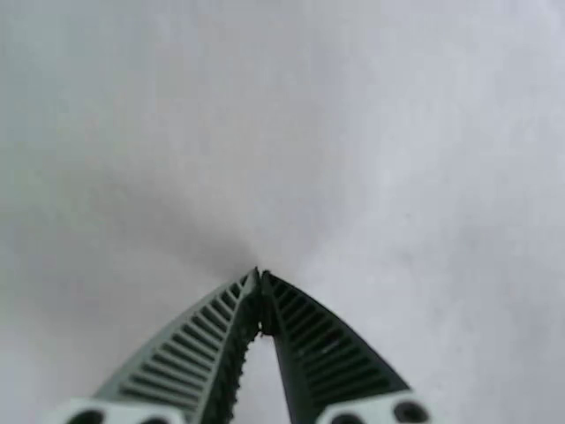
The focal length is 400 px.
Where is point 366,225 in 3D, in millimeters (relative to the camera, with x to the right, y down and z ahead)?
(25, 4, 120)

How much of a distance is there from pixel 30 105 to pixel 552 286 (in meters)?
0.164

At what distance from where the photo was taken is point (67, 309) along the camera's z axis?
12.3 cm

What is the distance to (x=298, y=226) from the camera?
0.392ft

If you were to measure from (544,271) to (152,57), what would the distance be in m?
0.132

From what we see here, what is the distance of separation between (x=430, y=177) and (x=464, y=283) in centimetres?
3.5

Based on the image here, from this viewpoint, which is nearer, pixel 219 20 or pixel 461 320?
pixel 219 20

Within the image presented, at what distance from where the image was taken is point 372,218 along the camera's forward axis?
0.119 metres

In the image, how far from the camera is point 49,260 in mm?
120

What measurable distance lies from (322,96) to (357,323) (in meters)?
0.070

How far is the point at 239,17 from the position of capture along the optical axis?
10.7 centimetres

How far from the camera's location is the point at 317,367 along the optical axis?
88mm

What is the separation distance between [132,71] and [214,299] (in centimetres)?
6.6

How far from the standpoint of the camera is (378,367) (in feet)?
0.283

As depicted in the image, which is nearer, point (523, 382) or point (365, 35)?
point (365, 35)

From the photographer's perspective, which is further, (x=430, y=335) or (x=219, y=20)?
(x=430, y=335)

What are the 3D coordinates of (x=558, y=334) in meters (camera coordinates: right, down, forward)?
(0.090, 0.039, 0.129)

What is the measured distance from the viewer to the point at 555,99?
113mm

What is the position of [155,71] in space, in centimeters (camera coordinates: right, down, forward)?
(-3.5, -3.9, 10.9)

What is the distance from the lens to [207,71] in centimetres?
11.0

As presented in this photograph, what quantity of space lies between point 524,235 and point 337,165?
0.061 m
